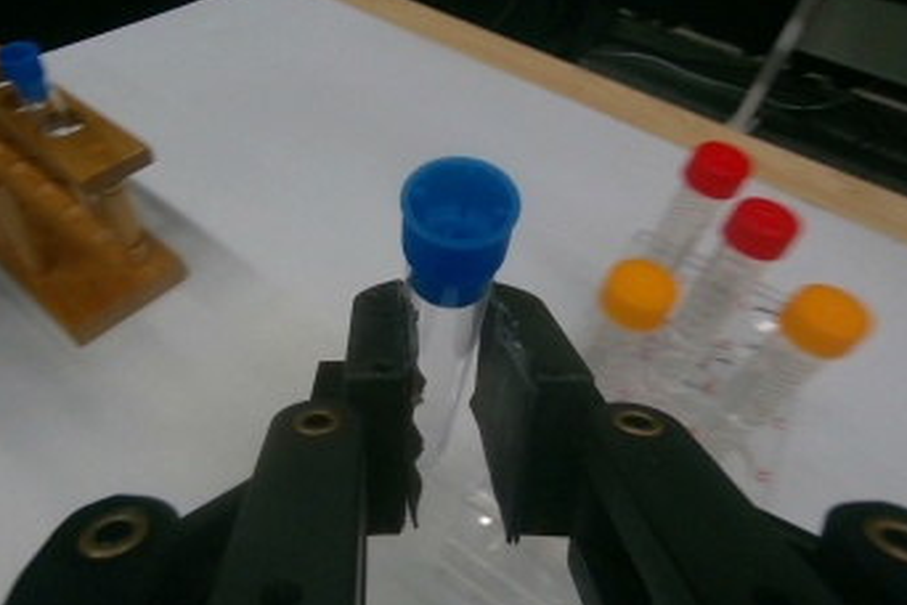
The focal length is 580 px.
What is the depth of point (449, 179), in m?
0.067
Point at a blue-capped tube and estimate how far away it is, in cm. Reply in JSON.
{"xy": [17, 57], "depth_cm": 24.5}
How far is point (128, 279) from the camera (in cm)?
29.9
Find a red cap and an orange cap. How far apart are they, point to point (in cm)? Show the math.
Red cap: at (717, 171), depth ~ 20.0 cm
Orange cap: at (826, 319), depth ~ 16.4 cm
Difference across the image ~ 5.2 cm
Depth difference = 20.0 - 16.4 = 3.6 cm
Straight-line distance = sqrt(difference across the image**2 + depth difference**2) = sqrt(5.2**2 + 3.6**2) = 6.3 cm
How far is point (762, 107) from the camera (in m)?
1.662
